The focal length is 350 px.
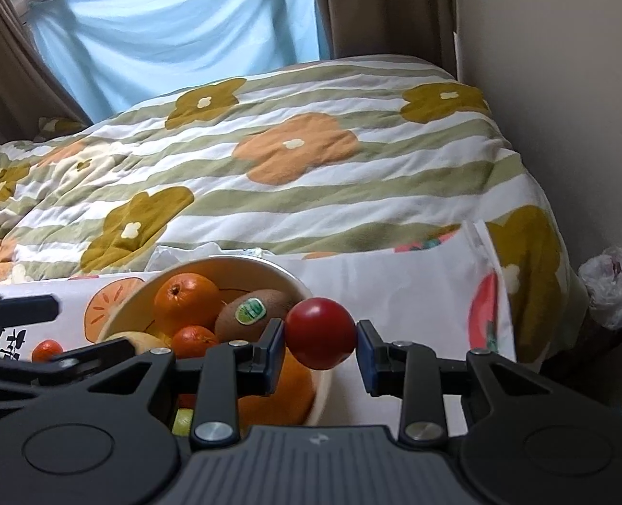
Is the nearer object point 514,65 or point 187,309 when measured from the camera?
point 187,309

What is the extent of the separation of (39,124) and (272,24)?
1.28 m

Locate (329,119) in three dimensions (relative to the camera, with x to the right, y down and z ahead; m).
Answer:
(0.045, -0.330, 0.845)

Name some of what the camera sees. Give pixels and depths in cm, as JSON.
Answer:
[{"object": "red tomato", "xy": [320, 332], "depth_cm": 12.9}]

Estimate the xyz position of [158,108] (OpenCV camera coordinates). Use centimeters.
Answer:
(-54.3, -50.8, 111.2)

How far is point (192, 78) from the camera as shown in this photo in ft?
4.54

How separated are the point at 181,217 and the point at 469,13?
42.77 inches

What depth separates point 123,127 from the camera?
108.9 centimetres

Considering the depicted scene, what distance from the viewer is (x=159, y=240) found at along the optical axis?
0.64 meters

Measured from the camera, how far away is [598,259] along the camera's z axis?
53.8 centimetres

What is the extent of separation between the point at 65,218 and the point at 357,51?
3.824 ft

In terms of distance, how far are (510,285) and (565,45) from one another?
0.56 metres

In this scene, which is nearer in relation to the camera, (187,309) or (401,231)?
(187,309)

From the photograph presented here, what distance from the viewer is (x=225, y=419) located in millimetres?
63

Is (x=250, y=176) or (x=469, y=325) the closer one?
(x=469, y=325)

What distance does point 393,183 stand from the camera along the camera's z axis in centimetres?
65.0

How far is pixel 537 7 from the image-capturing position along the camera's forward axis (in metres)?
0.56

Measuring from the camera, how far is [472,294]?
0.833 ft
